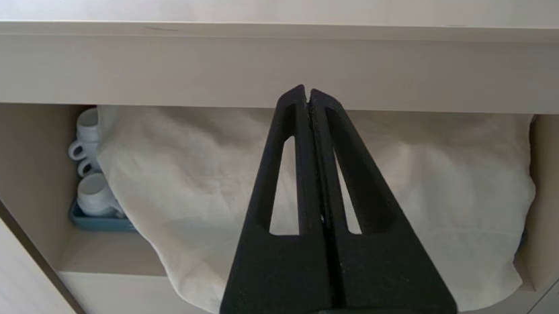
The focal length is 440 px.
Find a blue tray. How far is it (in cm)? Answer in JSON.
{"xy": [95, 224], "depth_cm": 78.2}
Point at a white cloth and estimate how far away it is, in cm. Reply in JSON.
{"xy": [178, 151], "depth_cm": 70.9}
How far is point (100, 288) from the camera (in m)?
0.771
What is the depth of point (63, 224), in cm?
76.1
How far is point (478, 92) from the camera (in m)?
0.420
